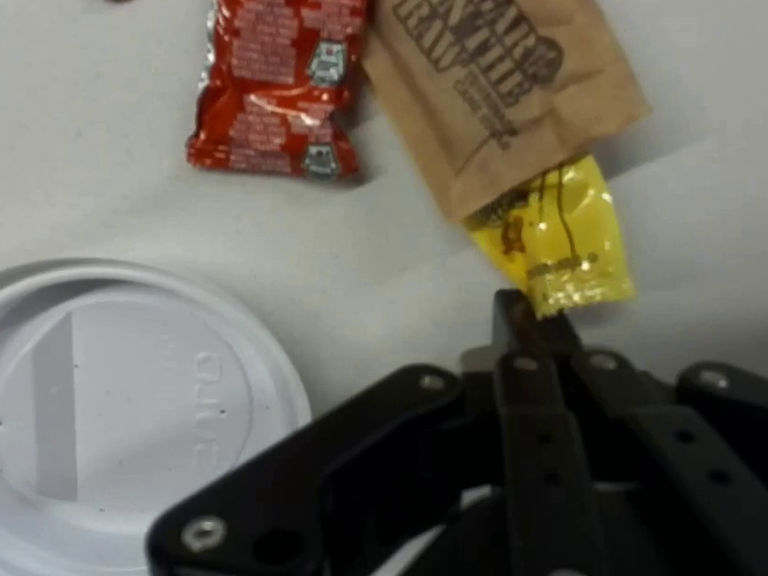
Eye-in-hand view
**Question:** To drag a selection box from the center of the yellow sauce package at pixel (x=544, y=230) to the center of the white lid at pixel (x=95, y=381) in top-origin pixel coordinates, would the y displacement be positive or negative? Format: JSON
**Answer:** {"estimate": "positive"}

**Question:** Suppose the white lid at pixel (x=95, y=381) gets flicked horizontally so it crosses the whole picture before leaving. Does it go right or left? Format: JSON
**Answer:** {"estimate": "right"}

**Question:** Viewing this image upside down (turned, not mirrored), which side of the yellow sauce package at pixel (x=544, y=230) is the white lid at pixel (x=95, y=381) on, left or right? Format: JSON
**Answer:** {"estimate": "right"}

**Question:** If a loop walks image rows from top to bottom, which of the brown packet at pixel (x=495, y=64) or the yellow sauce package at pixel (x=544, y=230) does it hit last? Format: JSON
**Answer:** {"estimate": "the yellow sauce package"}

